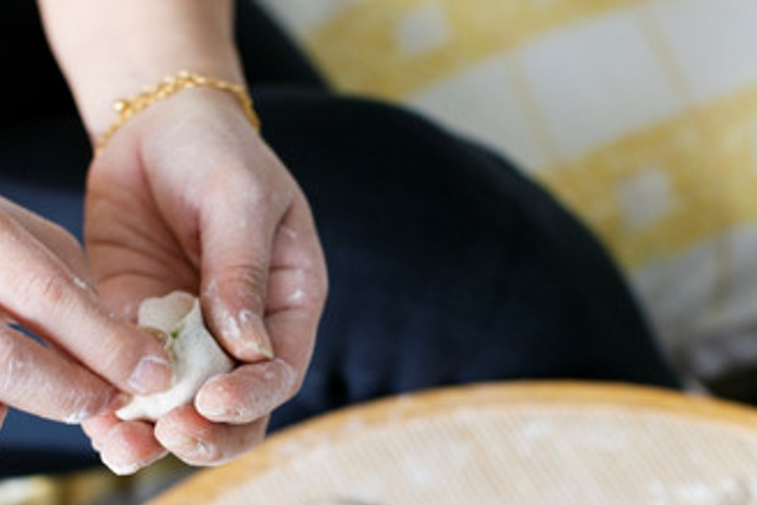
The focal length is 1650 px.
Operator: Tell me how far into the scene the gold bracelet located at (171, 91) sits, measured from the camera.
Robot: Approximately 70.9 cm.
